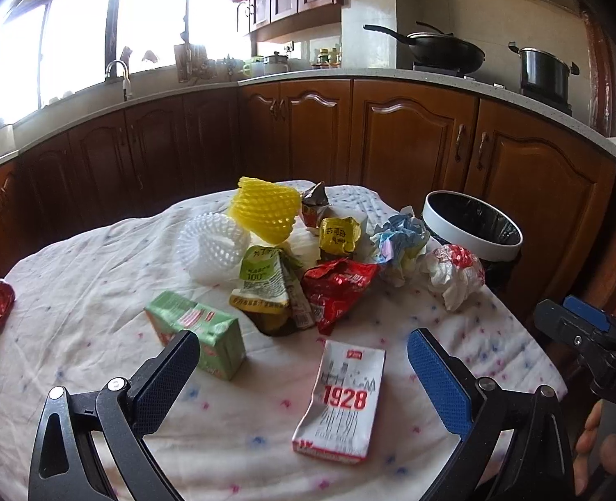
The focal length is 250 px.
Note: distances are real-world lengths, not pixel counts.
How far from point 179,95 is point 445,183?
1.389 metres

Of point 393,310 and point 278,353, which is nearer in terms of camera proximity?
point 278,353

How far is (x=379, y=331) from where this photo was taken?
0.217 meters

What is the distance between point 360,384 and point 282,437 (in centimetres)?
6.7

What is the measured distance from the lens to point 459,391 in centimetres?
6.1

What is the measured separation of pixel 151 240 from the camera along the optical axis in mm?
335

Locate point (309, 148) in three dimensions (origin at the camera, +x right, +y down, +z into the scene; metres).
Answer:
(0.009, -0.457, 1.067)

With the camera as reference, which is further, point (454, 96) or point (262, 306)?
point (454, 96)

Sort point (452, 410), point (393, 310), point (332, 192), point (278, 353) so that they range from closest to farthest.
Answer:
point (452, 410), point (278, 353), point (393, 310), point (332, 192)

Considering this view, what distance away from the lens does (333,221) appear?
28.4 cm

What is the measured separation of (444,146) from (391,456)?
0.747 metres

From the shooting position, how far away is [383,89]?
677mm

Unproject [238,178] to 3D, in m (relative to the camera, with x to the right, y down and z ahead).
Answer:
(-0.467, -0.493, 1.626)

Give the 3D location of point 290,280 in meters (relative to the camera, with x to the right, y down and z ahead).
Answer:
(-0.018, 0.030, 0.255)

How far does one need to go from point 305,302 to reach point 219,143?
1.480 m

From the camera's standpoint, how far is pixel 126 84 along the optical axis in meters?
1.083

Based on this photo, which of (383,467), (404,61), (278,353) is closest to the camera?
(383,467)

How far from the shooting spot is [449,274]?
0.218 meters

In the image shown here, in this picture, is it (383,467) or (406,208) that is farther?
(406,208)

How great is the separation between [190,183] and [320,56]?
1.181 meters

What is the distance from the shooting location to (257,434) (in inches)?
5.53

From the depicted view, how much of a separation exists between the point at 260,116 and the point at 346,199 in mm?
1076

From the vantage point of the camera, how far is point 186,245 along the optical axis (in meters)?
0.260
